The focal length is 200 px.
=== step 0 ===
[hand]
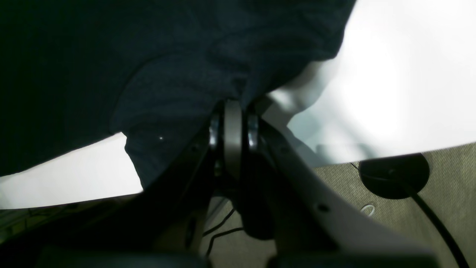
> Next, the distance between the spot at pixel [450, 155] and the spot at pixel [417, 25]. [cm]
approximately 88.8 centimeters
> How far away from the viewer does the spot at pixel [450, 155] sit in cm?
approximately 72.0 centimeters
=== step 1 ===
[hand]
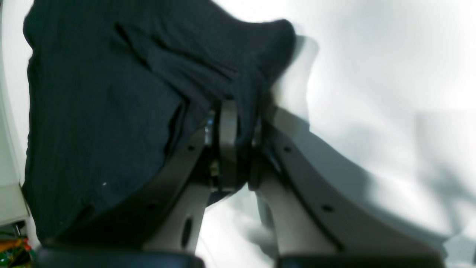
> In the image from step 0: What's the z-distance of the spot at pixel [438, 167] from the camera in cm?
approximately 74.0 centimeters
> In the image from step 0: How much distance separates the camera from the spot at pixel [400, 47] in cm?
approximately 13.4 centimeters
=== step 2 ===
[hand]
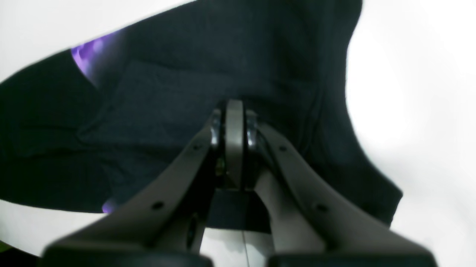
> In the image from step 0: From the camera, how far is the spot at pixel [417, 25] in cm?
approximately 12.8 centimeters
